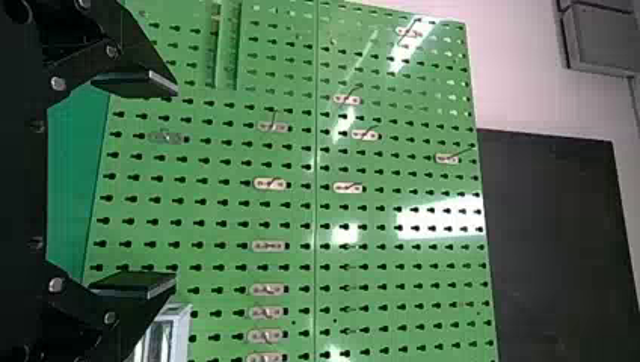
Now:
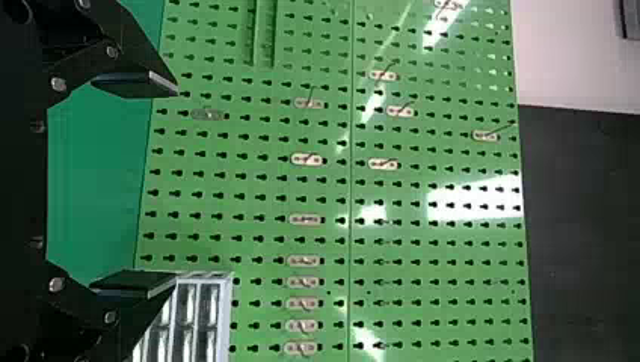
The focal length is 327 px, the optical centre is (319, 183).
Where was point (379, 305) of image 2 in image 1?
[346, 333]
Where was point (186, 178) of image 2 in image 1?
[141, 205]
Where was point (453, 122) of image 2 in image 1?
[416, 146]
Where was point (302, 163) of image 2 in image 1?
[265, 187]
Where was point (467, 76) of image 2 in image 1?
[428, 101]
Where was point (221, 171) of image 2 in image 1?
[179, 196]
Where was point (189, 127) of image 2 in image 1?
[145, 151]
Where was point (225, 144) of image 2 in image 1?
[184, 168]
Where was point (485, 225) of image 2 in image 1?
[449, 247]
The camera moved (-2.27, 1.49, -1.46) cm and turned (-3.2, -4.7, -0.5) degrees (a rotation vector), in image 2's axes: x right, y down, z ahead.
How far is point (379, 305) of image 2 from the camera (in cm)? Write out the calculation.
Same point in image 1: (346, 333)
Lens distortion: small
With the camera's turn undone = (346, 333) rotated by (3.2, 4.7, 0.5) degrees = (371, 313)
Parallax in x = 371 - 379 = -8 px, too small to triangulate
Depth ~ 80.9 cm
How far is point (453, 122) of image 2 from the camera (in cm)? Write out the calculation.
Same point in image 1: (416, 146)
Lens distortion: small
With the camera's turn undone = (416, 146) rotated by (3.2, 4.7, 0.5) degrees = (447, 127)
Parallax in x = 447 - 453 = -6 px, too small to triangulate
Depth ~ 90.1 cm
